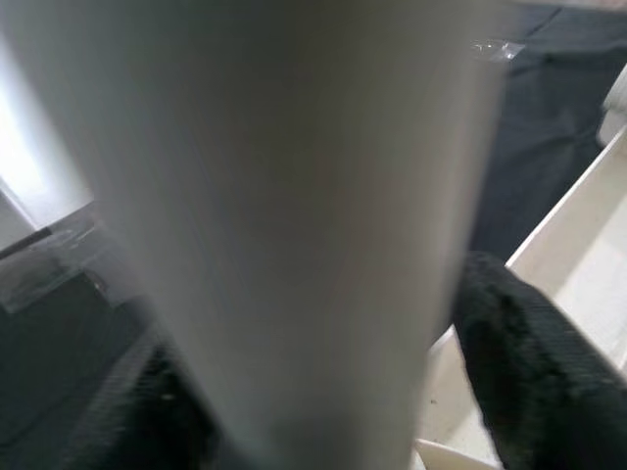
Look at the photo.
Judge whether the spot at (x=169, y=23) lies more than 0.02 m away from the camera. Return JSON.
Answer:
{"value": true}
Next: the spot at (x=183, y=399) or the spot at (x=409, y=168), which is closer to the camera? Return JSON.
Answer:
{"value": "spot at (x=409, y=168)"}
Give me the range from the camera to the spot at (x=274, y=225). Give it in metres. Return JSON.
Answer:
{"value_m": 0.044}
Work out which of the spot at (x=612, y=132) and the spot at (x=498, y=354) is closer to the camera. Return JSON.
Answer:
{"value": "spot at (x=498, y=354)"}
